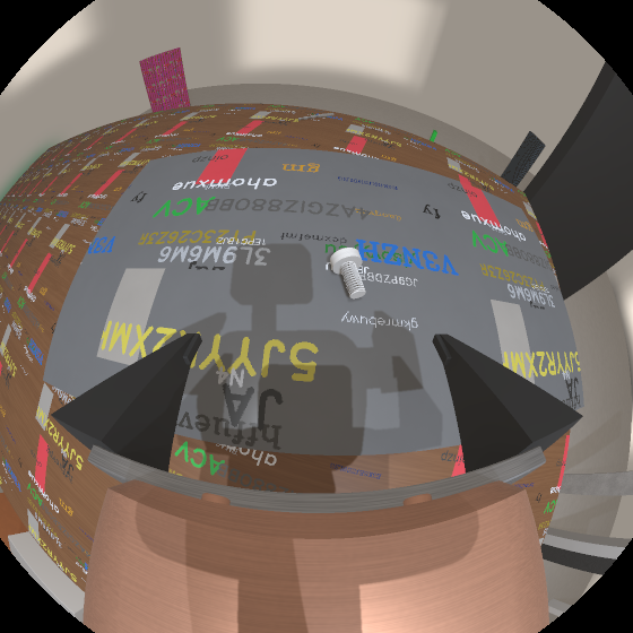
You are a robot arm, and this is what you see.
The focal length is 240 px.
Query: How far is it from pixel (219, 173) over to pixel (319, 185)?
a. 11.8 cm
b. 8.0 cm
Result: a
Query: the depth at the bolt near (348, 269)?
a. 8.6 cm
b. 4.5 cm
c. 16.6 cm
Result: c
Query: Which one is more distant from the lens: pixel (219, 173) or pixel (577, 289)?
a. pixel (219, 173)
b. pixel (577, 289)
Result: b
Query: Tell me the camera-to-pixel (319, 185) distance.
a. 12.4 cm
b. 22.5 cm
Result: b
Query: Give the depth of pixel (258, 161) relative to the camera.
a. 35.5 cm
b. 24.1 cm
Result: b
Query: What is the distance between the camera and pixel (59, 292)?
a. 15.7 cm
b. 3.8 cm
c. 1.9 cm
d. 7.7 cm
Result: a
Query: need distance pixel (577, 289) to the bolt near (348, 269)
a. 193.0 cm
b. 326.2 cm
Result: a
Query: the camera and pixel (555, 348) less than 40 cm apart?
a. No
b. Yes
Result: b
